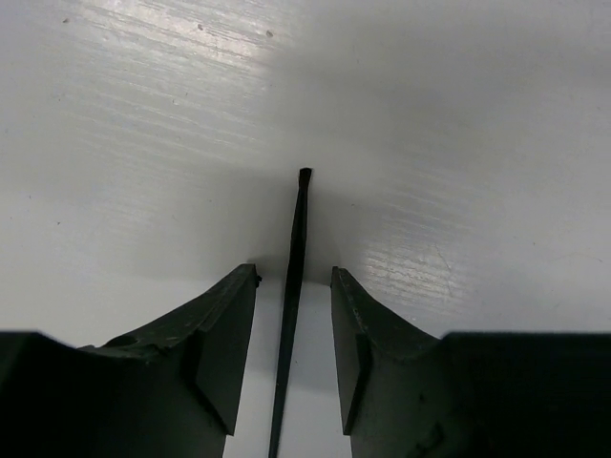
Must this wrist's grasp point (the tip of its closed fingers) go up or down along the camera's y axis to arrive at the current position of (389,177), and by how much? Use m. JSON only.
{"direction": "up", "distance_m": 0.034}

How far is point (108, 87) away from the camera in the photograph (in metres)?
0.11

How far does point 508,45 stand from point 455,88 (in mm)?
17

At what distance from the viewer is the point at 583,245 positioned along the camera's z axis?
128mm

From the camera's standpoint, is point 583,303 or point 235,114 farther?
point 583,303

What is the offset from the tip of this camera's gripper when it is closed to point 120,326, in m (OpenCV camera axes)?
(-0.069, 0.022, 0.002)

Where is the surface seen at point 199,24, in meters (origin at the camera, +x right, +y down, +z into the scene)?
(-0.030, -0.059, 0.106)

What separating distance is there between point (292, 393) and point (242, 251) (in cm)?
7.1

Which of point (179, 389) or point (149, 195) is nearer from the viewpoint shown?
point (179, 389)

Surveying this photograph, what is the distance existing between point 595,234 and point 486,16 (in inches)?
3.19

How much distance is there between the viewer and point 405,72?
0.11 meters

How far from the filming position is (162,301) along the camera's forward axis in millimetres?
145

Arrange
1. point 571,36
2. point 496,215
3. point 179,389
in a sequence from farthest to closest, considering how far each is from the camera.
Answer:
point 496,215, point 571,36, point 179,389

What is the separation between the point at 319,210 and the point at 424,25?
6.2cm

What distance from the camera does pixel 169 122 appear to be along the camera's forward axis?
0.12 m

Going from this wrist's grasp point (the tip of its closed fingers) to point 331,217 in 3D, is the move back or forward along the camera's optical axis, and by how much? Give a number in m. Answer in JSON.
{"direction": "back", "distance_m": 0.022}

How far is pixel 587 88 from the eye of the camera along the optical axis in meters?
0.11

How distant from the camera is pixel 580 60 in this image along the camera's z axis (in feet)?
0.35

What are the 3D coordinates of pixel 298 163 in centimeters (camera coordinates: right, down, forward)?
(-0.2, -2.2, 12.1)

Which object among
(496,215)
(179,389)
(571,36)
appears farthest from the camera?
(496,215)

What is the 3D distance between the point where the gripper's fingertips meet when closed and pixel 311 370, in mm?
42

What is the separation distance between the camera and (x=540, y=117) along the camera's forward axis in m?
0.11

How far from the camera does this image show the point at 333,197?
12.5cm

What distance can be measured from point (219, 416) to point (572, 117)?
0.432ft

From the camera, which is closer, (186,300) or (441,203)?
(441,203)

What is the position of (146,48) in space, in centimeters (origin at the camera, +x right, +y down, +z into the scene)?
(-4.7, -5.4, 10.9)

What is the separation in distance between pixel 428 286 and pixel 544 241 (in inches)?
1.65
